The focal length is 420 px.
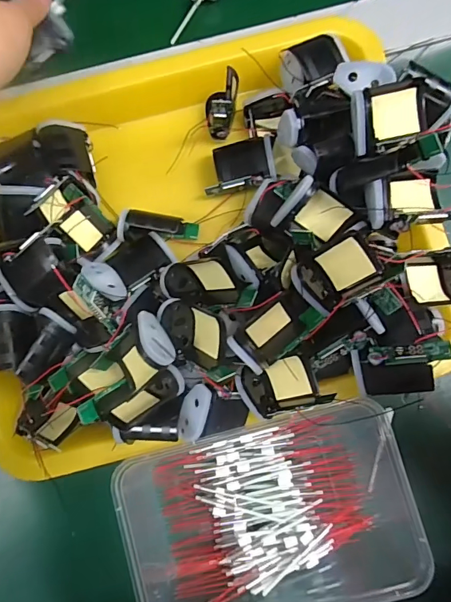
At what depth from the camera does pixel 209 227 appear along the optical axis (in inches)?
12.28

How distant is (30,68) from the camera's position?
1.027 ft

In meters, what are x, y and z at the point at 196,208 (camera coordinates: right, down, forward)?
(-0.023, -0.070, 0.314)

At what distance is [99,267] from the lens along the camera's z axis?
273 mm

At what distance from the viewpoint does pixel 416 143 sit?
0.805ft

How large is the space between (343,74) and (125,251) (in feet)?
0.590

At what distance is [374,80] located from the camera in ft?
0.860

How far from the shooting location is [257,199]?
290mm

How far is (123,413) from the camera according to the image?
24.0 centimetres

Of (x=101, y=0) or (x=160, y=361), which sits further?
(x=101, y=0)

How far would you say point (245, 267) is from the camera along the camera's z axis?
0.838ft

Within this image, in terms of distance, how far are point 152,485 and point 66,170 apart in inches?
9.06

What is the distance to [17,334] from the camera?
0.244m

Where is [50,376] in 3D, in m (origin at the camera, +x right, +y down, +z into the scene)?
(-0.109, 0.047, 0.253)

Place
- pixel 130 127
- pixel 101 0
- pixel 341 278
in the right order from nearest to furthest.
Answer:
pixel 341 278 → pixel 130 127 → pixel 101 0

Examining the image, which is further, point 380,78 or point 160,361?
point 380,78

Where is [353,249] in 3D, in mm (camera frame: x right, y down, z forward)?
(71, -29, 242)

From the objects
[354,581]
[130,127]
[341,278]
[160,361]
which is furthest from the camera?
[130,127]

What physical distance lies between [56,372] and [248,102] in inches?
9.28

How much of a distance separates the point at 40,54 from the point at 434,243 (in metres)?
0.324

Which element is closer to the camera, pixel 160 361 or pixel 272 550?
pixel 160 361

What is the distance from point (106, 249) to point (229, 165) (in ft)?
0.347

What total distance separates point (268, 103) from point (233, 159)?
0.055 metres
